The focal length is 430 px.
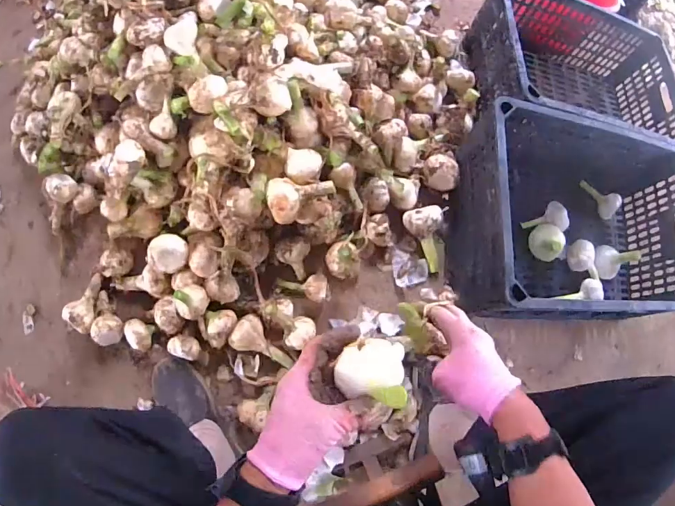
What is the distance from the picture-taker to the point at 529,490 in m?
0.315

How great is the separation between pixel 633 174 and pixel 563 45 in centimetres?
33.7

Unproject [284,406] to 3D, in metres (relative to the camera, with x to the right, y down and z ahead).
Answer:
(-0.042, 0.124, 0.327)

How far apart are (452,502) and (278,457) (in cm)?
46.7

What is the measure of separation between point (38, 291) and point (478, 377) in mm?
739

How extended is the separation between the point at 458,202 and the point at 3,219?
0.879m

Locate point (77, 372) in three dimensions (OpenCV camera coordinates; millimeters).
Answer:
(-452, 212, 623)

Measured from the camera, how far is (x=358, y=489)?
0.468 metres

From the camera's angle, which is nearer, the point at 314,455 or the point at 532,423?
the point at 314,455

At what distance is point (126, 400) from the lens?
0.633m

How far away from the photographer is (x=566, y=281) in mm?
720

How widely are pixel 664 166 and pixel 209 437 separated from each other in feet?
2.960

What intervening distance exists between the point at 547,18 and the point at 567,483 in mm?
834

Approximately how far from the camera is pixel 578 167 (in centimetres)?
72.4

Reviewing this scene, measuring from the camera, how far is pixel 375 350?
1.155 feet

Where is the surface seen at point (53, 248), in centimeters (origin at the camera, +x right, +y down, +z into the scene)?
(-52.4, -0.6, 66.2)

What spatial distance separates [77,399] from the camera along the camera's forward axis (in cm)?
62.5

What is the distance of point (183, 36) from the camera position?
551 millimetres

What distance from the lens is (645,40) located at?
0.690 m
